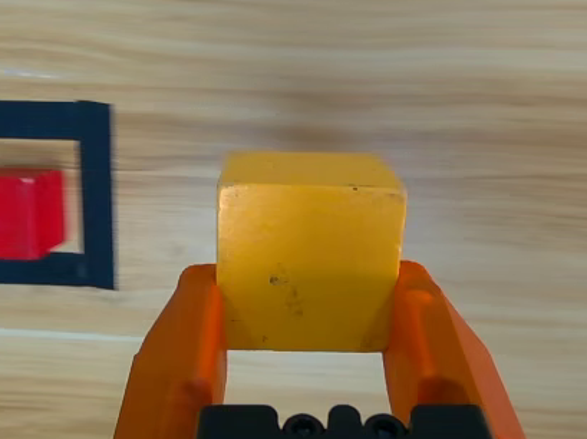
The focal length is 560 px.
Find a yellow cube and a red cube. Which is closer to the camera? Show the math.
Yellow cube: pixel (310, 233), depth ≈ 12.2 cm
Red cube: pixel (7, 210), depth ≈ 26.8 cm
Compare the depths: 12.2 < 26.8
Closer to the camera: yellow cube
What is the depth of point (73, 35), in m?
0.28
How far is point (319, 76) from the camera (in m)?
0.28
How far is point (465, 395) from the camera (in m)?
0.10
